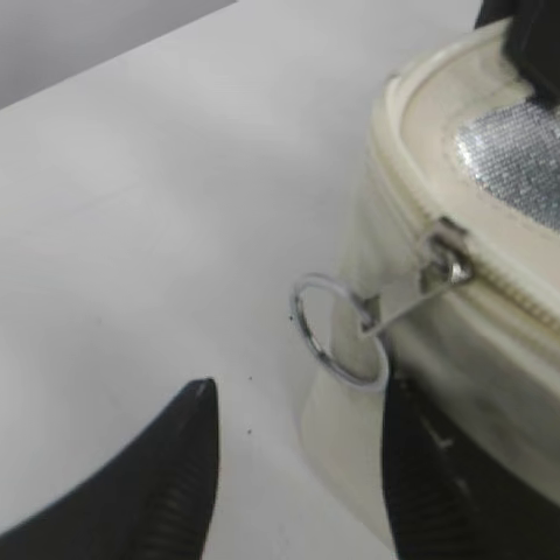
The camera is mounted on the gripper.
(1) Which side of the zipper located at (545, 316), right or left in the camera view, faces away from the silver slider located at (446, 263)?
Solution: Right.
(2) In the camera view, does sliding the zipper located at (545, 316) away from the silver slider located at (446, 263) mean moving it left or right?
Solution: Right.
